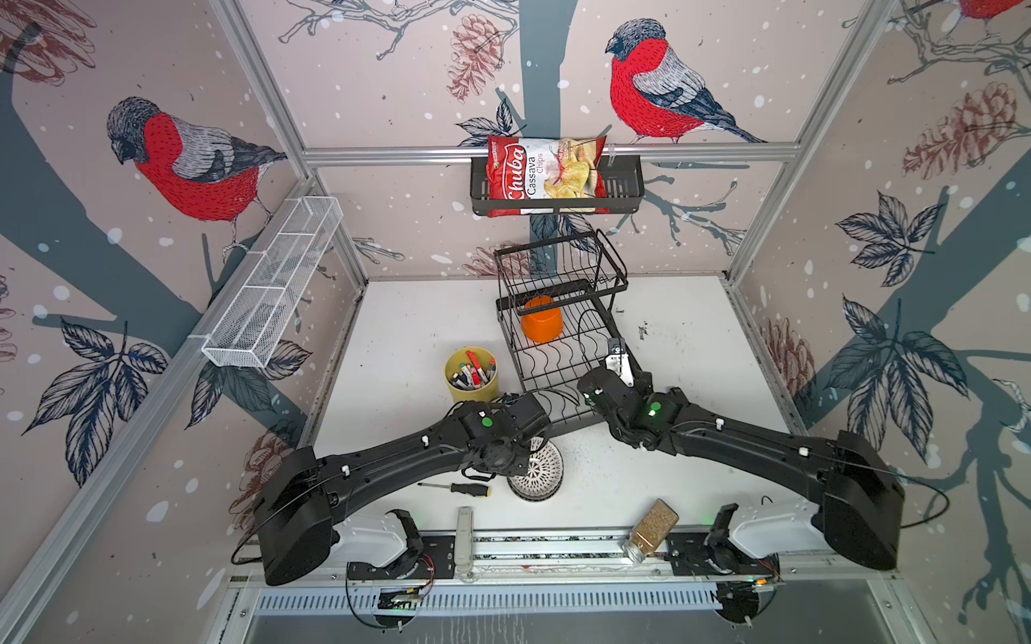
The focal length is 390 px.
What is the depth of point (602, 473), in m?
0.851
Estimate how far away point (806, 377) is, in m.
0.961
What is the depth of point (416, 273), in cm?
127.1
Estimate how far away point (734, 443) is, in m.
0.506
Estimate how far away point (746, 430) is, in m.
0.514
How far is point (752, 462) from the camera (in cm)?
48.6
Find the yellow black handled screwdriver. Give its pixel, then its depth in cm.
(475, 489), 81.6 cm
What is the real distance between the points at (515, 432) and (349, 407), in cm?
55.6
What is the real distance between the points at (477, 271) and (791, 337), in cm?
90.5
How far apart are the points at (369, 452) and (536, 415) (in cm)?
24.7
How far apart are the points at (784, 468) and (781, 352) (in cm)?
71.1
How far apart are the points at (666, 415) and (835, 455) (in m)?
0.198
